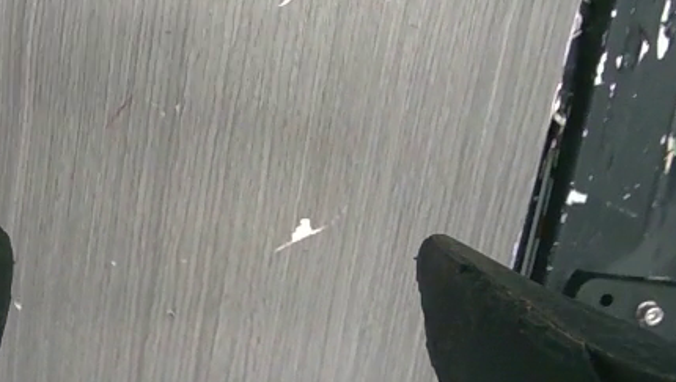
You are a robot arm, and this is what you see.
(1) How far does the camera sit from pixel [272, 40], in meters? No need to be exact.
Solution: Approx. 0.28 m.
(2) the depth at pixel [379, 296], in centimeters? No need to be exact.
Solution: Approx. 32 cm.
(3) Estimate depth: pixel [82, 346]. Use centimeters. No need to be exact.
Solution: Approx. 29 cm.
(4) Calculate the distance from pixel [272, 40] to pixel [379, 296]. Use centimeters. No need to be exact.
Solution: Approx. 12 cm.
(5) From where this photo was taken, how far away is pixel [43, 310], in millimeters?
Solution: Approx. 279 mm.
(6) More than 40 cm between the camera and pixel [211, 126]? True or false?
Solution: False.
